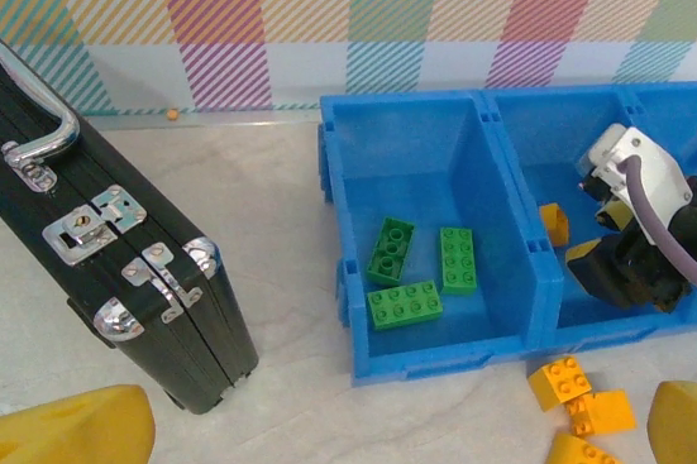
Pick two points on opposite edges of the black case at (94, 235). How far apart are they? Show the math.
Real size ≈ 6.3 cm
Endpoints: (54, 278), (148, 181)
Apparent size = √((148 − 54)² + (278 − 181)²) = 135 px
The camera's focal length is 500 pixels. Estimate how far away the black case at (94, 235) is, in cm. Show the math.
Distance = focal length × real size ÷ apparent size = 500 × 6.3 ÷ 135 = 23.3 cm
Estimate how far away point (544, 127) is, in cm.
51.9
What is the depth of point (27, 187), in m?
0.245
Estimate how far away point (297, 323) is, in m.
0.448
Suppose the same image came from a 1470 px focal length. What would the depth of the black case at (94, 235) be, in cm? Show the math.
Distance = focal length × real size ÷ apparent size = 1470 × 6.3 ÷ 135 = 68.6 cm
